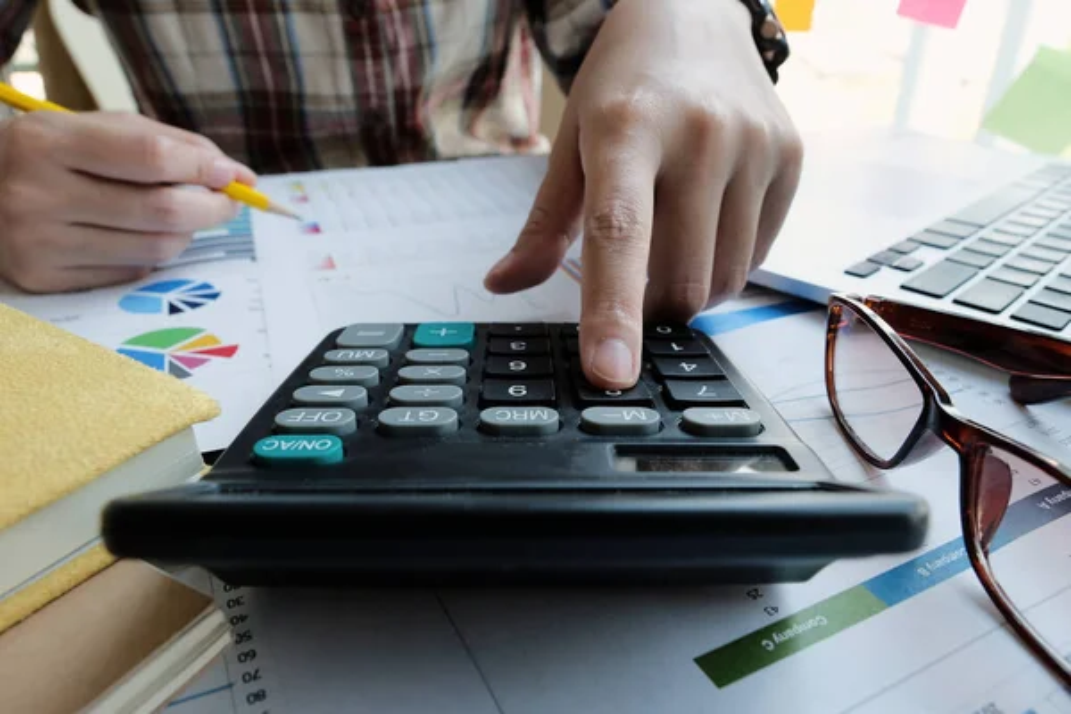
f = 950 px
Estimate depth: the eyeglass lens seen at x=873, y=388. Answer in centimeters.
27.2 centimeters

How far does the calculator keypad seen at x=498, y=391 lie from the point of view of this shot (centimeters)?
22.3 centimeters

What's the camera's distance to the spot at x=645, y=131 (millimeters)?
271 millimeters

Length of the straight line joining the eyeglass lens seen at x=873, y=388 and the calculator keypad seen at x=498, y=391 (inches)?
4.6 inches

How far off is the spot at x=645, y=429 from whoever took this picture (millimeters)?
205 millimeters

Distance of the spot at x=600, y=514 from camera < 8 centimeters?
no

